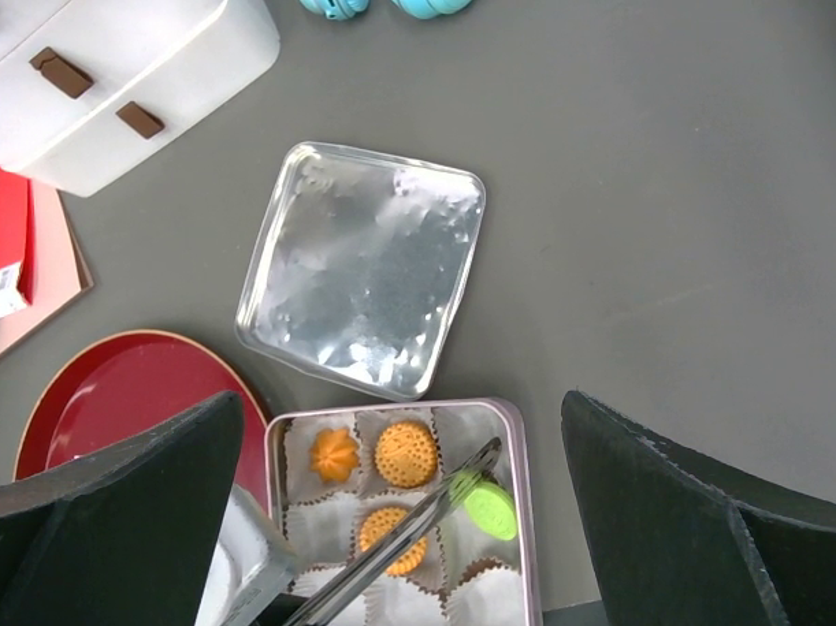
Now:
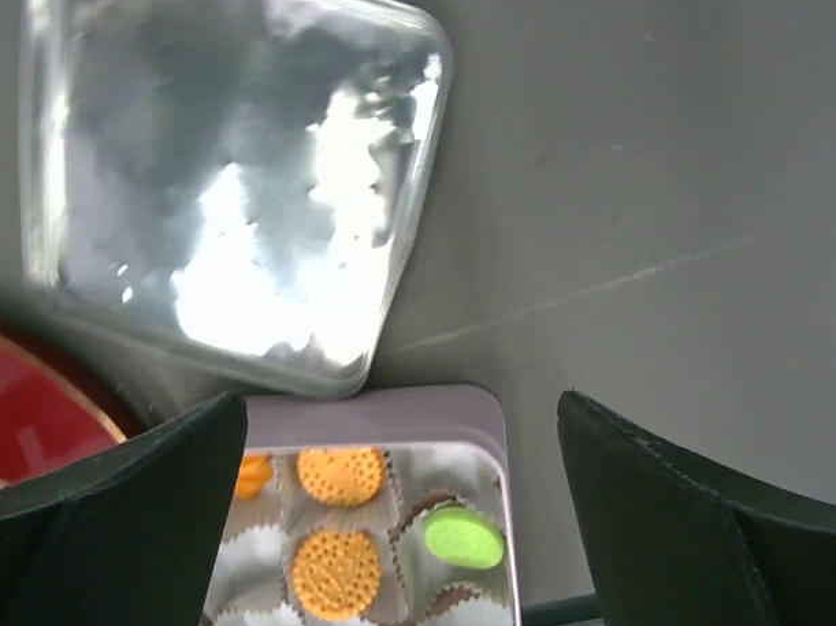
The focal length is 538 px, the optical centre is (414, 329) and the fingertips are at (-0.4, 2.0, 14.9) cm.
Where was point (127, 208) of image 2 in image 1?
[300, 284]
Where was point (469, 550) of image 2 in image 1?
[495, 520]
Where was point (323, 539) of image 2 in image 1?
[386, 513]
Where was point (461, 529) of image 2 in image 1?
[490, 500]
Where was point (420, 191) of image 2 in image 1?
[466, 272]
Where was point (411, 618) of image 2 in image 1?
[446, 587]
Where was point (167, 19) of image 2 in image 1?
[341, 185]
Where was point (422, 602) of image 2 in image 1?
[456, 570]
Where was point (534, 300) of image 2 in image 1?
[538, 337]
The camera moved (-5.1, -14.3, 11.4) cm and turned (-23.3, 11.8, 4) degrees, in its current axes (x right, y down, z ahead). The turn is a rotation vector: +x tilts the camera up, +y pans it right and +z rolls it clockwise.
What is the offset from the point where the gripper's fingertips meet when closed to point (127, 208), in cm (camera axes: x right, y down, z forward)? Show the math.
In image 1: (300, 284)
Lens distortion: small
With the camera's turn undone = (300, 284) rotated by (23.3, -11.8, -4) degrees = (139, 43)
Parallax in y = 43 - 208 = -165 px
Pixels from centre = 43 - 329 = -286 px
Depth = (focal length * move down - pixels from centre * move ahead) / parallax = (538 * (-14.3) - (-286) * 11.4) / (-165) = (-7693.4 - (-3260.4)) / (-165) = -4433 / (-165) = 26.9 cm
Right of the camera = (x - centre x) * depth / focal length = (127 - 414) * 26.9 / 538 = -14.3 cm
Down from the camera = (y - centre y) * depth / focal length = (208 - 329) * 26.9 / 538 = -6.0 cm
From the fingertips = (right, down, depth) - fingertips = (-14.3, -6.0, 26.9) - (-0.4, 2.0, 14.9) = (-13.9, -8.0, 12.0) cm
Between the fingers? no
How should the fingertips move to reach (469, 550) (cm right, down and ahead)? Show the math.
In image 1: (495, 520)
Lens distortion: small
With the camera's turn undone = (495, 520) rotated by (23.3, -11.8, -4) degrees = (386, 291)
Parallax in y = 291 - 550 = -259 px
Pixels from centre = 291 - 329 = -38 px
Depth = (focal length * move down - pixels from centre * move ahead) / parallax = (538 * (-14.3) - (-38) * 11.4) / (-259) = (-7693.4 - (-433.2)) / (-259) = -7260.2 / (-259) = 28.0 cm
Right of the camera = (x - centre x) * depth / focal length = (469 - 414) * 28.0 / 538 = 2.9 cm
Down from the camera = (y - centre y) * depth / focal length = (550 - 329) * 28.0 / 538 = 11.5 cm
From the fingertips = (right, down, depth) - fingertips = (2.9, 11.5, 28.0) - (-0.4, 2.0, 14.9) = (3.3, 9.5, 13.1) cm
Between the fingers? no
